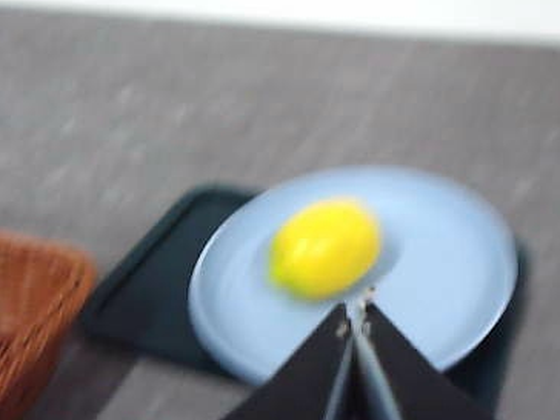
**Which is at a greater distance from the camera, the plate at (451, 266) or the spot at (477, 130)?**
the spot at (477, 130)

**How far is the lemon at (323, 248) from me, looking through this camera (cm)?**
41.1 cm

**Find the depth of the spot at (288, 170). (in cm)**
58.3 cm

**If you measured from the camera, how much farther would the spot at (126, 134) be than the spot at (530, 286) (cm)?**
22.3 cm

**Identify whichever of the spot at (219, 396) and the spot at (485, 6) lies farther from the camera.**
the spot at (485, 6)

**dist the plate at (451, 266) to the spot at (485, 6) (cm)?**
40.0 cm

**distance camera the spot at (199, 419)
(in cm)**
39.5 cm

